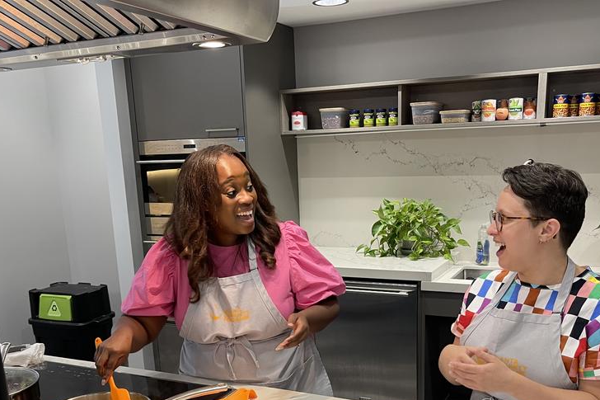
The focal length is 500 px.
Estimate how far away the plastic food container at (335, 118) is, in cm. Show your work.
Opposite edges: (320, 117), (347, 117)
Physical size ≈ 16.9 cm
Apparent size = 347 − 320 = 27 px
Depth = focal length × physical size ÷ apparent size = 500 × 16.9 ÷ 27 = 313.0 cm
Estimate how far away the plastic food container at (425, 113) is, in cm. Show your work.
Opposite edges: (410, 108), (441, 108)
Physical size ≈ 17.6 cm
Apparent size = 441 − 410 = 31 px
Depth = focal length × physical size ÷ apparent size = 500 × 17.6 ÷ 31 = 283.9 cm
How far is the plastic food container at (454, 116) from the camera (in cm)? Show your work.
Opposite edges: (440, 117), (470, 116)
Physical size ≈ 17.0 cm
Apparent size = √((470 − 440)² + (117 − 116)²) = 30 px
Depth = focal length × physical size ÷ apparent size = 500 × 17.0 ÷ 30 = 283.3 cm
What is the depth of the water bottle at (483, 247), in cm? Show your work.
Opposite edges: (484, 224), (482, 265)
Physical size ≈ 24.5 cm
Apparent size = √((484 − 482)² + (265 − 224)²) = 41 px
Depth = focal length × physical size ÷ apparent size = 500 × 24.5 ÷ 41 = 298.8 cm
